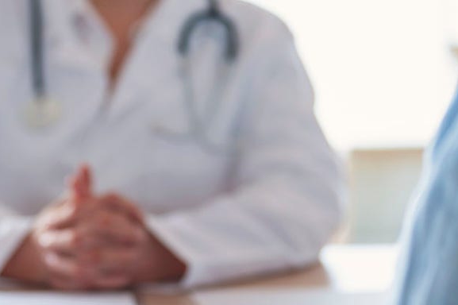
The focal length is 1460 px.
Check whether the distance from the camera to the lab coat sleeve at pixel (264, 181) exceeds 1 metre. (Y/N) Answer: Y
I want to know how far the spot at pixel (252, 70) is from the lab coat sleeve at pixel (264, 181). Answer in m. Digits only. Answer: 0.16
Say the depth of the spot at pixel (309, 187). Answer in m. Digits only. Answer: 1.72
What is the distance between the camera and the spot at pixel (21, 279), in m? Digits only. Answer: 1.58
